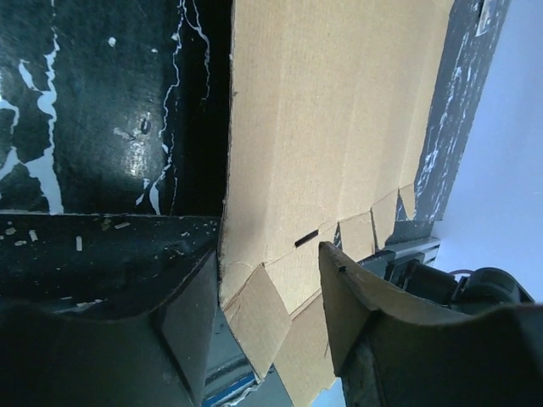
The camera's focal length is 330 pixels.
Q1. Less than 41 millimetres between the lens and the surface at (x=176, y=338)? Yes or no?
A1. no

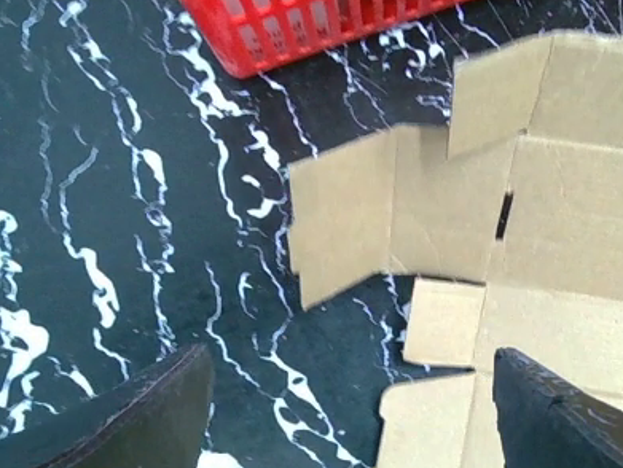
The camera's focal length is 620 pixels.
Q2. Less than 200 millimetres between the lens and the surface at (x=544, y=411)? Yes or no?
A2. yes

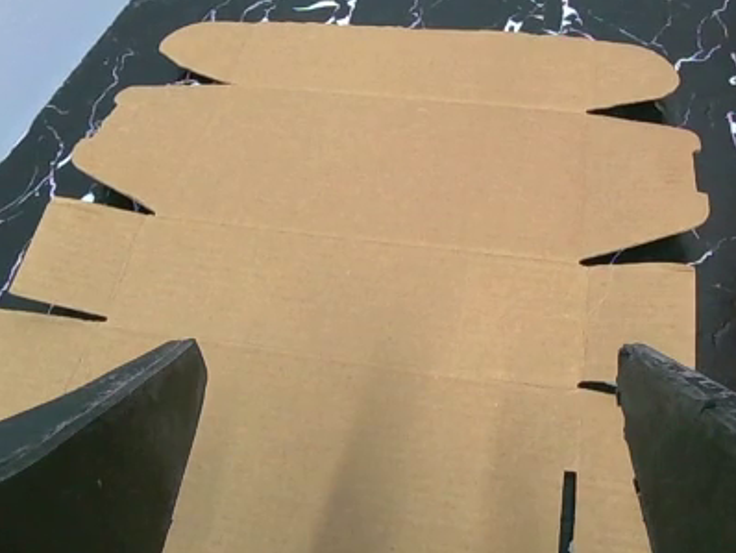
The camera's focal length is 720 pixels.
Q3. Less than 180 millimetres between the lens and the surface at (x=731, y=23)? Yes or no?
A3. no

